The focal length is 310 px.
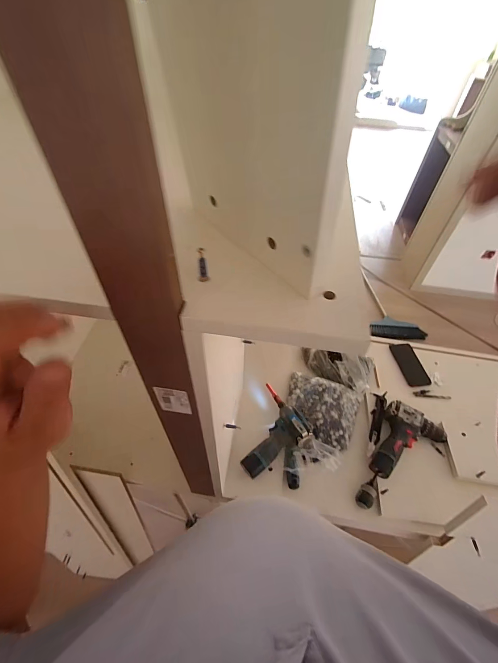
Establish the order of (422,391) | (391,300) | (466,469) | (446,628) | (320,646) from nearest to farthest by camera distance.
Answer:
(320,646)
(446,628)
(466,469)
(422,391)
(391,300)

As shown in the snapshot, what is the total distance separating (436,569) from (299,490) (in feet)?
1.10

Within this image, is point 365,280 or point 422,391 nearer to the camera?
point 422,391

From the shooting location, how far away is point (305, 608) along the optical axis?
0.25 meters

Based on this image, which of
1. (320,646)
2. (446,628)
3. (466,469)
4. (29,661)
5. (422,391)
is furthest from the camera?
(422,391)

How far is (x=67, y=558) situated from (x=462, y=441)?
137.4cm

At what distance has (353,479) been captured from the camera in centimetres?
78.9

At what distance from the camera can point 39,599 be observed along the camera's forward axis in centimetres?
107.9

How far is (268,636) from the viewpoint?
0.23 meters

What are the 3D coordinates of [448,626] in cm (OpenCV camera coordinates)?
(15.8, 23.5, 24.8)

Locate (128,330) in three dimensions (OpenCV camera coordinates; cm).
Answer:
(-11.2, -0.1, 29.0)

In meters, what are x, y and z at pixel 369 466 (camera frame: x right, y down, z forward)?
(0.307, 0.345, 0.797)

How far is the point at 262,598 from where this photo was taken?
10.74 inches

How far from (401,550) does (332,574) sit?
3.144 ft

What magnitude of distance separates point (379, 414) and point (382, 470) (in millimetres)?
158

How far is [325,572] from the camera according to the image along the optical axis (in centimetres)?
30.4

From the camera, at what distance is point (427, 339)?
6.717ft

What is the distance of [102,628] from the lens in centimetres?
26.8

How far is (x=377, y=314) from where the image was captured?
85.16 inches

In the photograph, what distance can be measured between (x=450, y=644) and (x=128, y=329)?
35.7cm

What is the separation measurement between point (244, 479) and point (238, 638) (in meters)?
0.57

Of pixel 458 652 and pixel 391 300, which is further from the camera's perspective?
pixel 391 300

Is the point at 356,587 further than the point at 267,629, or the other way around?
the point at 356,587
